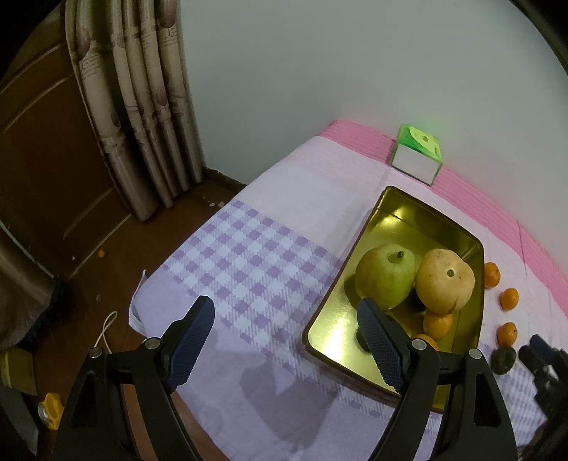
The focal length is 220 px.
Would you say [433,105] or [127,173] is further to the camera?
[127,173]

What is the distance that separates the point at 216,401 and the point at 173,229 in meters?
0.897

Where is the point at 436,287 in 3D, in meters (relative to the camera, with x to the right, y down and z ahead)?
(0.136, 0.043, 0.159)

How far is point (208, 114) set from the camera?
751 mm

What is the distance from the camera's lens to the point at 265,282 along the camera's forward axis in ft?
0.759

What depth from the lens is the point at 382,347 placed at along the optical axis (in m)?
0.078

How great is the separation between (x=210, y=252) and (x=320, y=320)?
146 millimetres

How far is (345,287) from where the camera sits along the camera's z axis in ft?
0.754

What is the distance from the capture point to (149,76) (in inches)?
20.54

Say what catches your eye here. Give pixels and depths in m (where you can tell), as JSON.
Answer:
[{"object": "green pear-like fruit", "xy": [386, 276], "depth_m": 0.178}, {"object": "dark fruit", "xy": [502, 359]}, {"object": "table", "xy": [284, 213], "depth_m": 0.289}]

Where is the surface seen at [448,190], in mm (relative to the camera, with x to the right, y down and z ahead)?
(344, -103, 355)

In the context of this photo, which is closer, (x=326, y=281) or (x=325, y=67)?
(x=326, y=281)

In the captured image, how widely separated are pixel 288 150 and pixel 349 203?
0.453 m

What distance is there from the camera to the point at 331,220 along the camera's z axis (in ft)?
0.938

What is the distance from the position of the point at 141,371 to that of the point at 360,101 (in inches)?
23.13

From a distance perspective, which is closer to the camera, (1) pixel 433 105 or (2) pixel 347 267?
(2) pixel 347 267

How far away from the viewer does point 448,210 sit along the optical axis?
1.049 ft

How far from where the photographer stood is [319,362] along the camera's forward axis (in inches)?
7.19
